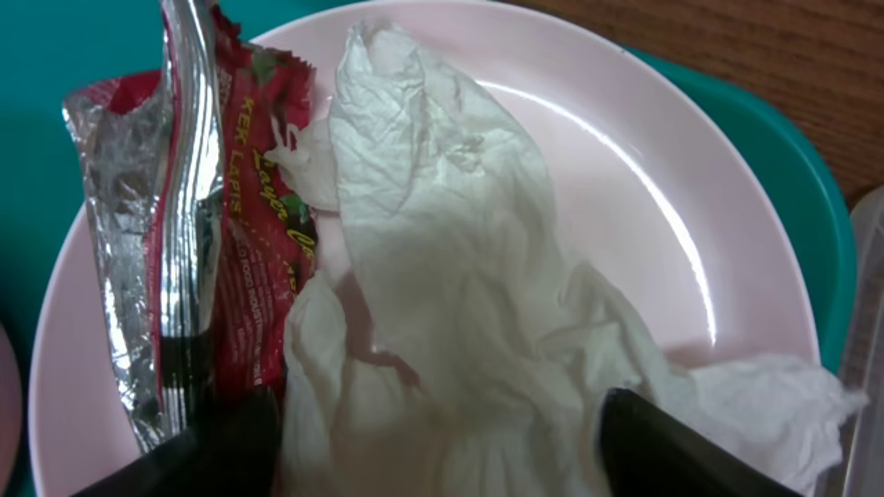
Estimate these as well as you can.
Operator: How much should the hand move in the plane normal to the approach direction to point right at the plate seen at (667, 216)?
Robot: 6.3 cm right; 2.8 cm up
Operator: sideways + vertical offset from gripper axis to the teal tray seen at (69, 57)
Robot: 11.9 cm left; 6.7 cm up
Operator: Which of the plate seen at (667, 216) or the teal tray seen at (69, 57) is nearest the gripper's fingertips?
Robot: the plate
